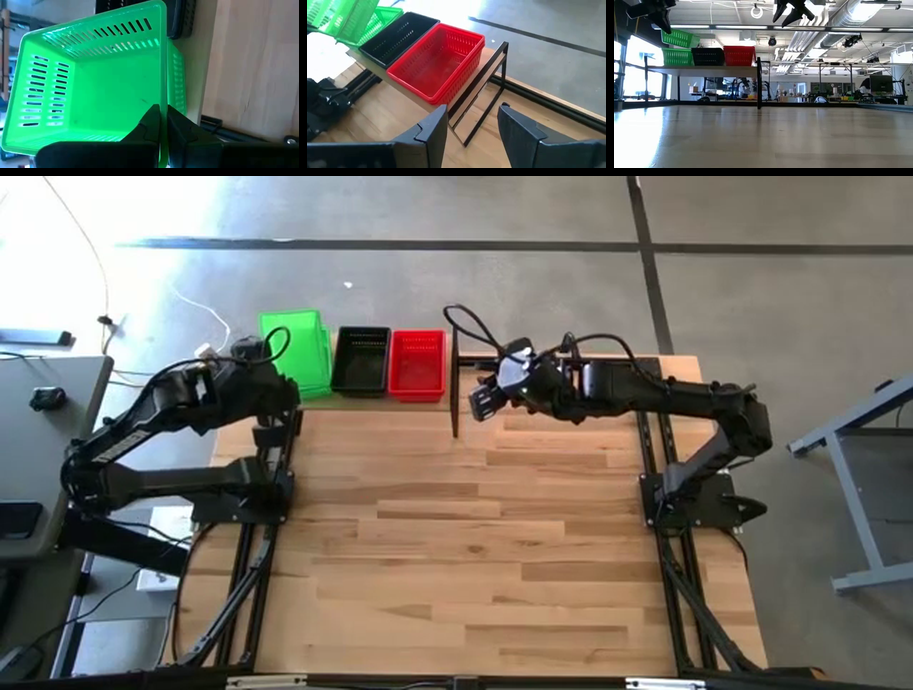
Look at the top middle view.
Lateral shift needed to align the end effector with the held basket at (342, 18)? Reply in plain English.
With respect to the gripper tips, the lateral displacement of the held basket at (342, 18) is 279 mm left.
The held basket at (342, 18): still ahead of the fingertips after they advance 500 mm in the direction they face? Return a boolean.
False
In the picture from the camera on the wrist, what's the up/down difference between the held basket at (342, 18) and the gripper's direction line? Reply in plain English.
The tool-frame vertical offset from the gripper line to the held basket at (342, 18) comes out to 75 mm up.
